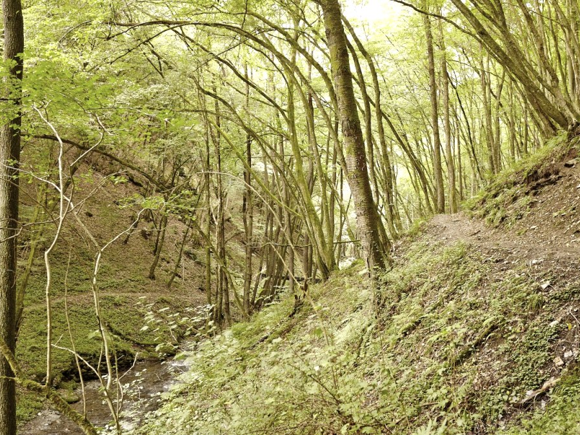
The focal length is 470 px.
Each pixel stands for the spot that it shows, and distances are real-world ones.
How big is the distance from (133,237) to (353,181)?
57.1ft

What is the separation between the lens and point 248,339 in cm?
942

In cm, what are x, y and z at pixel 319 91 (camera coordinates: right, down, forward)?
(79, -320, 1203)

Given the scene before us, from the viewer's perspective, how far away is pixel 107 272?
18124 mm

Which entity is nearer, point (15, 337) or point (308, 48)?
point (15, 337)

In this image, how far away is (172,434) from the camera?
4818mm

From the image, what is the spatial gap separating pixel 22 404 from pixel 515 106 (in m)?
17.7

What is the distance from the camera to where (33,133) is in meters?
5.79

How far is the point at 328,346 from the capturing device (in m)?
4.19

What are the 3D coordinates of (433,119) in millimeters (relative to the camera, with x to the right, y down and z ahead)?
(3562, -2404, 11343)

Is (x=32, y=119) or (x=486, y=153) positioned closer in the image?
(x=32, y=119)

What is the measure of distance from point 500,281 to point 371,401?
6.25ft

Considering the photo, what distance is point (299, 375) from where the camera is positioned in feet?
14.2

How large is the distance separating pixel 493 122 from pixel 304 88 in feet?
50.0

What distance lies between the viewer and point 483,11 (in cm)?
795

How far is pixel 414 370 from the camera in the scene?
427 cm

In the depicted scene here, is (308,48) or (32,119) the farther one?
(308,48)

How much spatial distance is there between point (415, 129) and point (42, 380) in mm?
13948

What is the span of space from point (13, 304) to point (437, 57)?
1062 centimetres

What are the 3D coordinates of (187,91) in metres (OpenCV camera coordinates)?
(-2.08, -2.61, 10.00)

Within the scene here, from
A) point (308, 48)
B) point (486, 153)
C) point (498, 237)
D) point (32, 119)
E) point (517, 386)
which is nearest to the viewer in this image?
point (517, 386)

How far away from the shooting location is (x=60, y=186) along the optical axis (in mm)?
2962

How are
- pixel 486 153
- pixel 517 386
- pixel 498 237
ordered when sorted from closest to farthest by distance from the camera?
pixel 517 386 → pixel 498 237 → pixel 486 153
